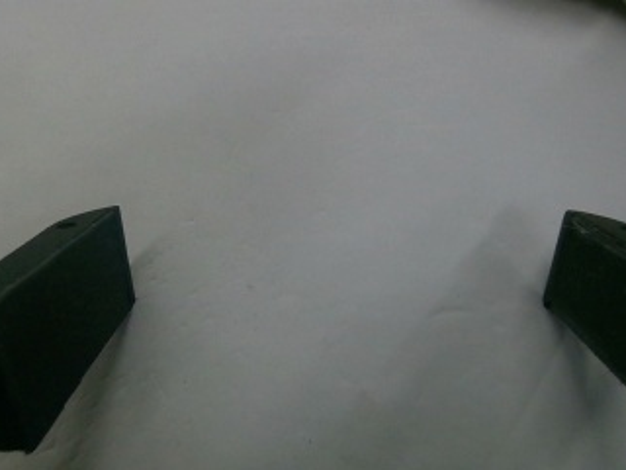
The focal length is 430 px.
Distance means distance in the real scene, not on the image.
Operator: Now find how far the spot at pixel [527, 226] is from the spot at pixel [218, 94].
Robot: 9.0 centimeters
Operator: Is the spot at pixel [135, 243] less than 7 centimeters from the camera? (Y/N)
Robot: N
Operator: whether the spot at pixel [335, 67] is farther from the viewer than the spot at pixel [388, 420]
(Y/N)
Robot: Y
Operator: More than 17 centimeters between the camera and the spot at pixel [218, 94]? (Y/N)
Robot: N
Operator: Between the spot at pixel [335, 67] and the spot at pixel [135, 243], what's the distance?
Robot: 7.5 centimeters
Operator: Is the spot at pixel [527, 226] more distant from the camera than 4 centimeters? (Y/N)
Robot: Y
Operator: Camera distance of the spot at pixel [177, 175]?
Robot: 10.9 centimeters
